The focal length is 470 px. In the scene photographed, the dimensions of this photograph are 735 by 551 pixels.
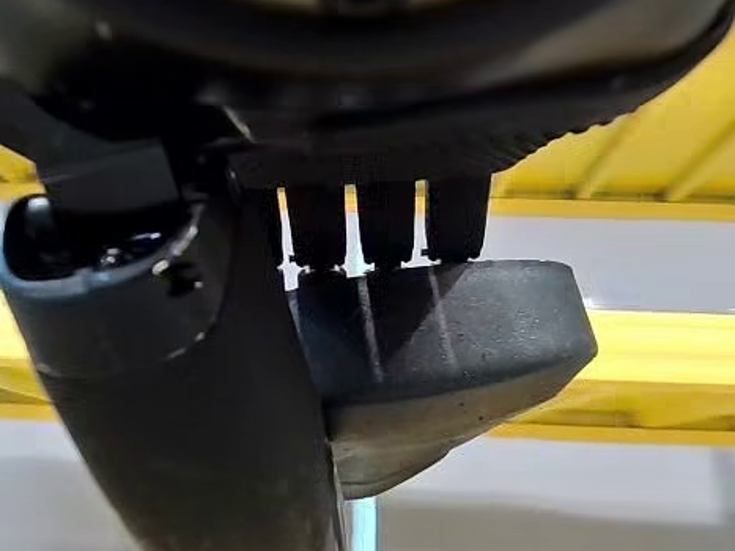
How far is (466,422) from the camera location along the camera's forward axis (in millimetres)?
89

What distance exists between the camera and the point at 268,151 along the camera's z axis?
0.204 ft

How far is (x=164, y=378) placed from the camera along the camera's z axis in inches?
2.32

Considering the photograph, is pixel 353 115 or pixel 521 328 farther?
pixel 521 328

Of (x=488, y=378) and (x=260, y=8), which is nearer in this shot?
(x=260, y=8)

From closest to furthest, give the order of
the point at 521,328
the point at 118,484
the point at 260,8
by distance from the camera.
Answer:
the point at 260,8 < the point at 118,484 < the point at 521,328

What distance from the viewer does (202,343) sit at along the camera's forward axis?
2.32 inches

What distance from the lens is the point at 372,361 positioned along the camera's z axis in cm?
8.4

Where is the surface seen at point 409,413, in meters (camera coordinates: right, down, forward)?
(0.007, 0.024, 0.083)

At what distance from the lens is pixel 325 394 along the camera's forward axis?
0.079m

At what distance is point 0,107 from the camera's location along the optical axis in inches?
2.05

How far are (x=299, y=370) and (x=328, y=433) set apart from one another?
1.6 centimetres

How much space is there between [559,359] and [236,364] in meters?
0.063

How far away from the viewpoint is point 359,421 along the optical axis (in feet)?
0.267

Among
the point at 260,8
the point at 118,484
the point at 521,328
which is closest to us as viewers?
the point at 260,8

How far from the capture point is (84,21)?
0.146 feet

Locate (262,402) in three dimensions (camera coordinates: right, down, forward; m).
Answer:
(-0.015, 0.018, 0.068)

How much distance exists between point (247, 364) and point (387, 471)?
5.4 cm

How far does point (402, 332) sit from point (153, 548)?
58 millimetres

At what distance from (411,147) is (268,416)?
4.4cm

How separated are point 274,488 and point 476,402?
39 millimetres

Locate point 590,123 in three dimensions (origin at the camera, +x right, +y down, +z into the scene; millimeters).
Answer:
(30, -20, 66)
